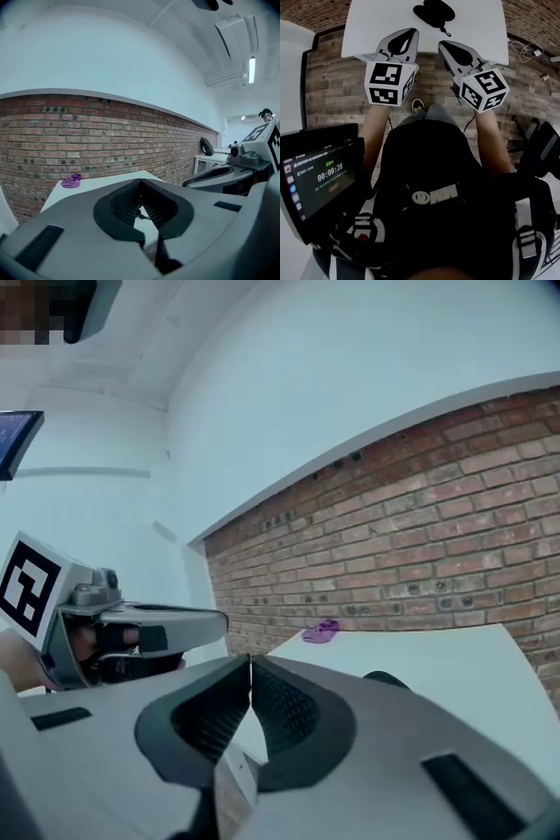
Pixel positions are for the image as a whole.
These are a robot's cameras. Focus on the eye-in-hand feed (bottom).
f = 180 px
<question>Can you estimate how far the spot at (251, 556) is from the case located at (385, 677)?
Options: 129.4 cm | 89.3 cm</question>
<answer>89.3 cm</answer>
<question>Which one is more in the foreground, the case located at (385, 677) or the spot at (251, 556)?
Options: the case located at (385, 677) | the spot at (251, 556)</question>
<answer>the case located at (385, 677)</answer>
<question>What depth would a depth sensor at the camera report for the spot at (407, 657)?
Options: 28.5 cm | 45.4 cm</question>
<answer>45.4 cm</answer>
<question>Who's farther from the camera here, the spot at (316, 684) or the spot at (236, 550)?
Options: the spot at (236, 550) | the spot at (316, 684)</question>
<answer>the spot at (236, 550)</answer>
